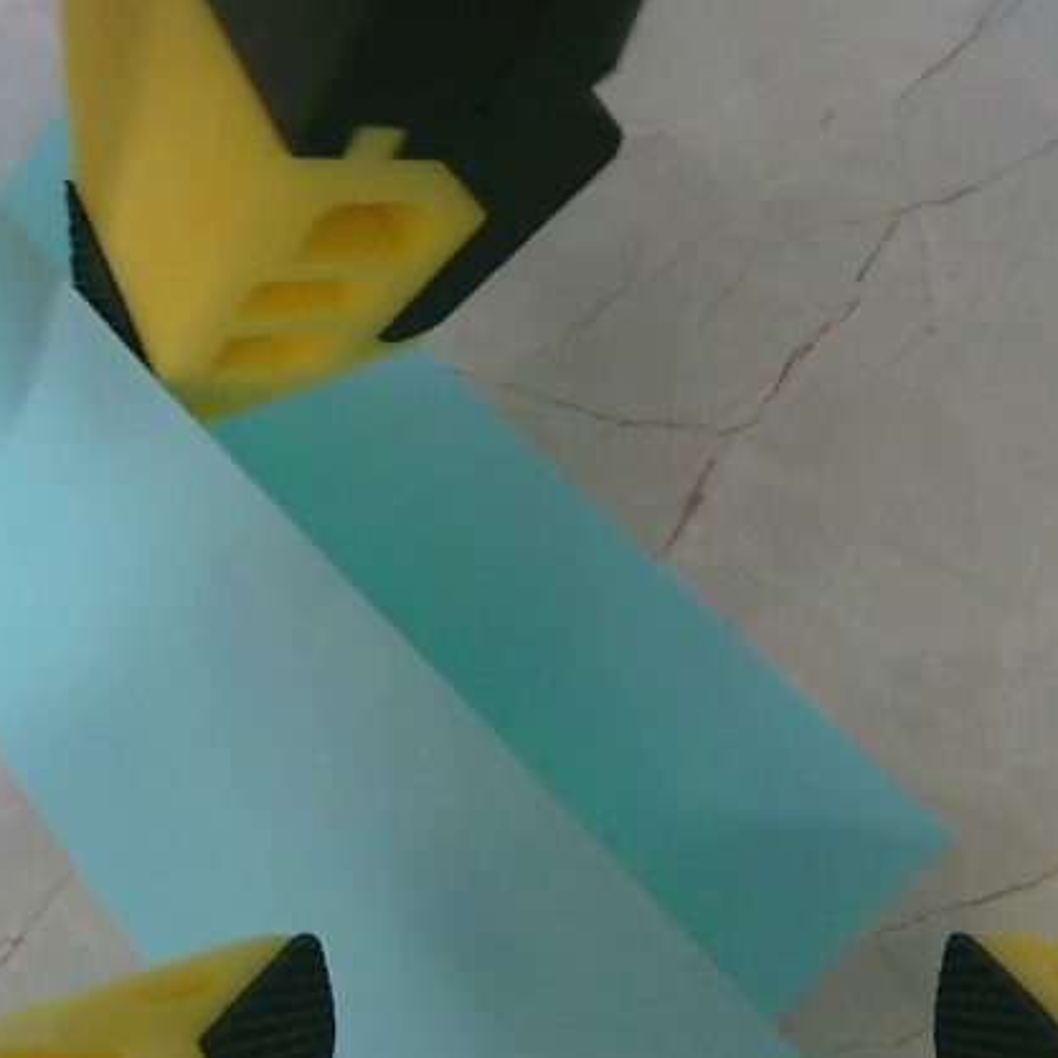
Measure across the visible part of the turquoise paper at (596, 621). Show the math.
Physical span ~ 3.0 cm
Endpoints: (493, 725), (653, 565)
Apparent span = sqrt((653 - 493)**2 + (725 - 565)**2) = 226 px
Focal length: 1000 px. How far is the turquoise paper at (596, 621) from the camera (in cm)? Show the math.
Distance = focal length * physical span / apparent span = 1000 * 3.0 / 226 = 13.3 cm
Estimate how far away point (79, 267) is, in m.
0.105
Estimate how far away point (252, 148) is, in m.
0.065
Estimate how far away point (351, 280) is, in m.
0.083
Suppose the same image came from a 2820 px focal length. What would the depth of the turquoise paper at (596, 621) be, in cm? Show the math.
Distance = focal length * physical span / apparent span = 2820 * 3.0 / 226 = 37.4 cm
